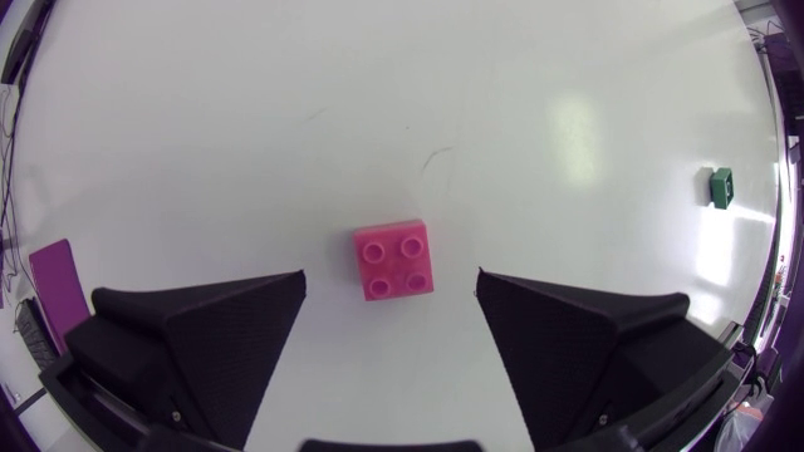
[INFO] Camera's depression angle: 80 degrees
